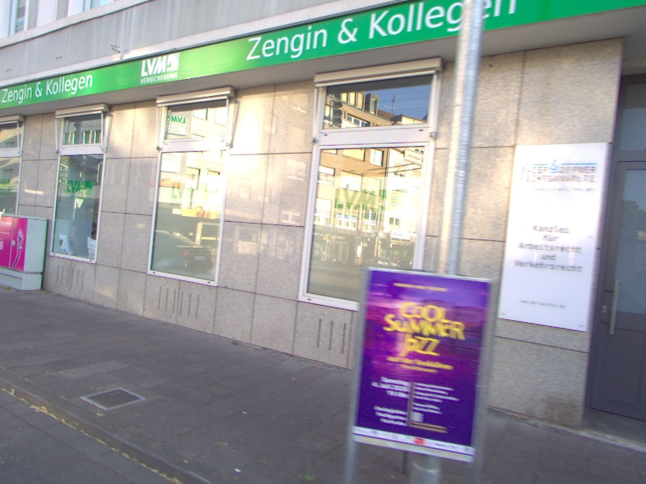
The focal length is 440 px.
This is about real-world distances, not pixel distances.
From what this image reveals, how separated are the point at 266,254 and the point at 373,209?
4.99 feet

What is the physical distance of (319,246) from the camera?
546cm

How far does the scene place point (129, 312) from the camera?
269 inches

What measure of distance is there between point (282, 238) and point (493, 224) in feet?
8.06

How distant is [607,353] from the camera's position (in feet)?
14.2

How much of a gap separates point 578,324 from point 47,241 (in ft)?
28.2

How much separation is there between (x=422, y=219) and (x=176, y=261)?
3.92 meters

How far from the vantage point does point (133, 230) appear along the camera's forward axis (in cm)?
691

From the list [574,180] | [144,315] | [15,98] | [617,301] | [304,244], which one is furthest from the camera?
[15,98]

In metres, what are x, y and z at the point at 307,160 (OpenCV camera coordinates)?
(-0.20, -0.94, 5.35)

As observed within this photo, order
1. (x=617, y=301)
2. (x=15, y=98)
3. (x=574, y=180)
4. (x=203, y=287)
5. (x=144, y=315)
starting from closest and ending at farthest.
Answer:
1. (x=574, y=180)
2. (x=617, y=301)
3. (x=203, y=287)
4. (x=144, y=315)
5. (x=15, y=98)

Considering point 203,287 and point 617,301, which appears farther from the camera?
point 203,287

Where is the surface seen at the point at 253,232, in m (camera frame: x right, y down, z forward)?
(-0.90, -0.11, 5.69)

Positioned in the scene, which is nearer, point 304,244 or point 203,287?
point 304,244

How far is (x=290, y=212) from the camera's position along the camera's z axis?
5434 mm

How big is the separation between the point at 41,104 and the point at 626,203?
29.1ft

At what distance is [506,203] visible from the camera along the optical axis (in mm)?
4183

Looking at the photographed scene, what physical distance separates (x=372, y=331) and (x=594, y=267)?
2.16 meters

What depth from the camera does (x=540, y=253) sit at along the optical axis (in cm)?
405

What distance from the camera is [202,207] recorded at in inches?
244

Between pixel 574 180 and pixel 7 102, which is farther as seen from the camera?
pixel 7 102

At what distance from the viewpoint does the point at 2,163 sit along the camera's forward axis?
9.74m

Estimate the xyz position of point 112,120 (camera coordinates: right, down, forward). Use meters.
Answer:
(-3.52, -1.95, 7.32)
